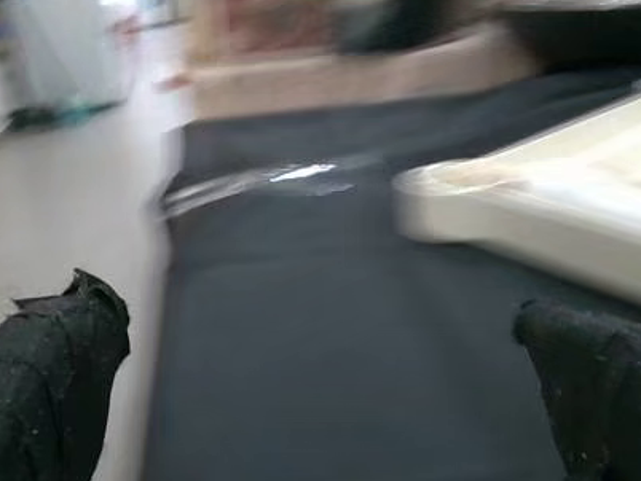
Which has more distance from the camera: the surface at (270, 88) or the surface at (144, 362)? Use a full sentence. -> In this photo, of the surface at (144, 362) and the surface at (270, 88), the more distant one is the surface at (270, 88).
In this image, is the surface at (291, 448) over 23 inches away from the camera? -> Nope
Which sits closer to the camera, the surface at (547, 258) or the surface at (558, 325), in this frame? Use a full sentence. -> Comparing how far the surface at (547, 258) and the surface at (558, 325) are from the camera, the nearer is the surface at (558, 325).
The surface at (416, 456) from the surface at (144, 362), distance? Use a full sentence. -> The direct distance between the surface at (416, 456) and the surface at (144, 362) works out to 5.7 inches.
